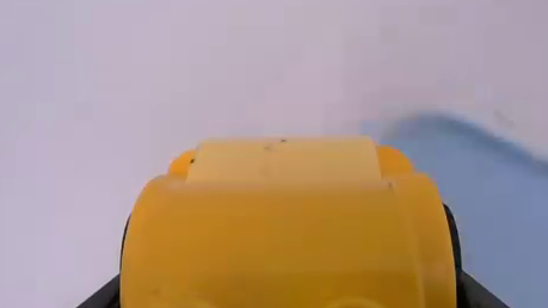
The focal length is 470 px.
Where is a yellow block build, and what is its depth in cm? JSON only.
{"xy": [288, 276], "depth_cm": 6.6}
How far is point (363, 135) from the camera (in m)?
0.25
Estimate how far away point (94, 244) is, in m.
0.21
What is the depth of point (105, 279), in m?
0.21
